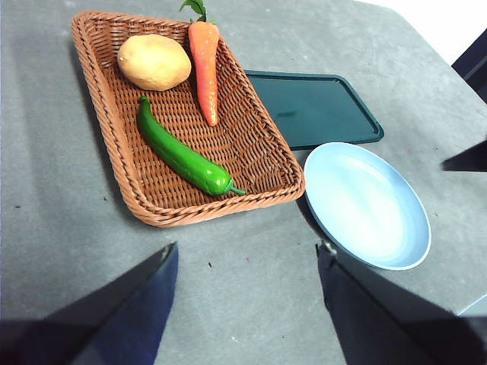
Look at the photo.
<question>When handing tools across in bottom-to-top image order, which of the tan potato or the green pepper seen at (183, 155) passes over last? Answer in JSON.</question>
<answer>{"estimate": "the tan potato"}</answer>
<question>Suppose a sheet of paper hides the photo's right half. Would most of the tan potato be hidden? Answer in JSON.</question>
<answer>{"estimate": "no"}</answer>
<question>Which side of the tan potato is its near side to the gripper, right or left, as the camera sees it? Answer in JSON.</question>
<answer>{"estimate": "right"}</answer>
